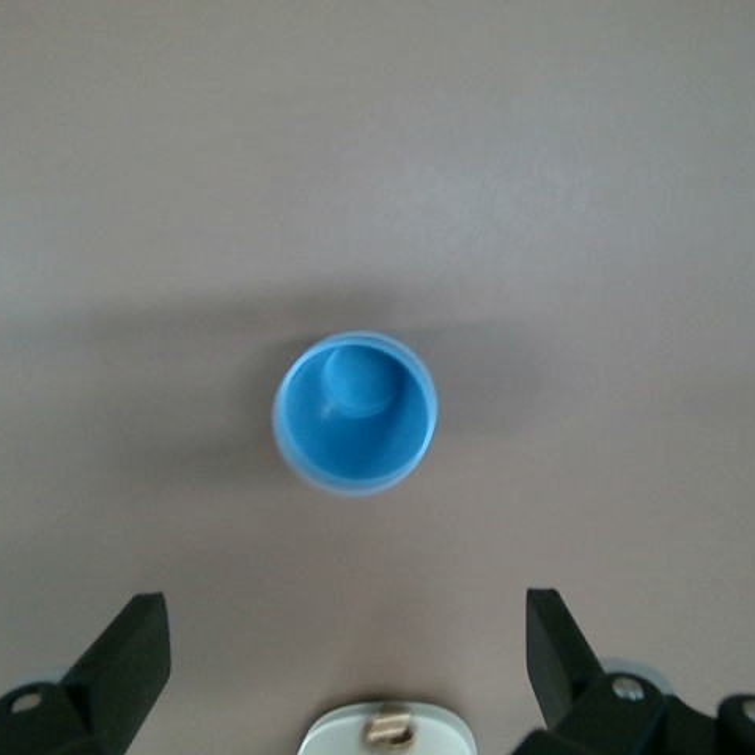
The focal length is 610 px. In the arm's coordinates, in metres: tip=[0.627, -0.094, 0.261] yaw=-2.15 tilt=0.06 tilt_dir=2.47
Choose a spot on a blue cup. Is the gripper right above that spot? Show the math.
Blue cup: pixel (354, 412)
Going straight down, the gripper lands at: (370, 402)
Offset right in the picture ≈ -0.010 m
Offset up in the picture ≈ -0.007 m
Picture right, in the arm's axes = (cos(yaw), sin(yaw)) = (cos(-2.15), sin(-2.15)) = (-0.547, -0.837)
Picture up, in the arm's axes = (-sin(yaw), cos(yaw)) = (0.837, -0.547)
Move = offset right × picture right + offset up × picture up = -0.010 × (-0.547, -0.837) + (-0.007) × (0.837, -0.547) = (0.000, 0.012) m
Target = tip + move = (0.627, -0.094) + (0.000, 0.012) = (0.627, -0.082) m
Distance to move = √(0.000² + 0.012²) = 0.012 m
Lined up (within 0.02 m)? 0.012 < 0.02, so yes
